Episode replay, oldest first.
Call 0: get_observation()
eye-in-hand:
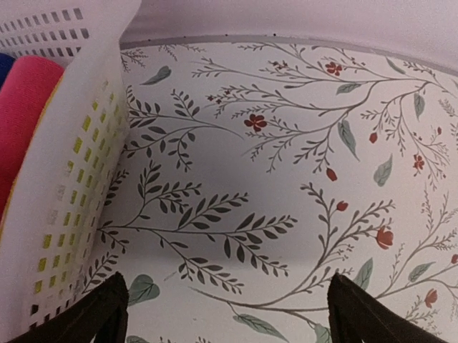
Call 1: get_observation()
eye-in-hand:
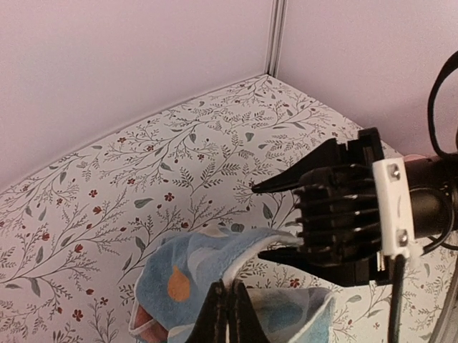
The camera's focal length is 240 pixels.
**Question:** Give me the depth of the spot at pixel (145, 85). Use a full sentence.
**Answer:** From the lens, the spot at pixel (145, 85) is about 20.3 in away.

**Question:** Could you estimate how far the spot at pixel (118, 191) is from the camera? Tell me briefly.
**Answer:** The depth of the spot at pixel (118, 191) is 15.5 in.

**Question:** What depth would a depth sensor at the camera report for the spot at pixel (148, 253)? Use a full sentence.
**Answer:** The spot at pixel (148, 253) has a depth from the camera of 12.6 in.

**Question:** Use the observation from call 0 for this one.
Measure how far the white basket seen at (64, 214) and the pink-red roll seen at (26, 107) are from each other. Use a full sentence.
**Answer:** Taking depth into account, the white basket seen at (64, 214) and the pink-red roll seen at (26, 107) are 2.8 in apart.

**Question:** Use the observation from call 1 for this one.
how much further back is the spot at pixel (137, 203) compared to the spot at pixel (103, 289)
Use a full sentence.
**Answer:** The spot at pixel (137, 203) is more remote from the camera than the spot at pixel (103, 289) by 4.0 in.

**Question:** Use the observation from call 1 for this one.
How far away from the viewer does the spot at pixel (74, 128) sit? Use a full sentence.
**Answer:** From where the picture was taken, the spot at pixel (74, 128) is about 17.8 in away.

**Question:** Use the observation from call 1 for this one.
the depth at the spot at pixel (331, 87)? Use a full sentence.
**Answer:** Seen from the camera, the spot at pixel (331, 87) lies at a depth of 25.0 in.

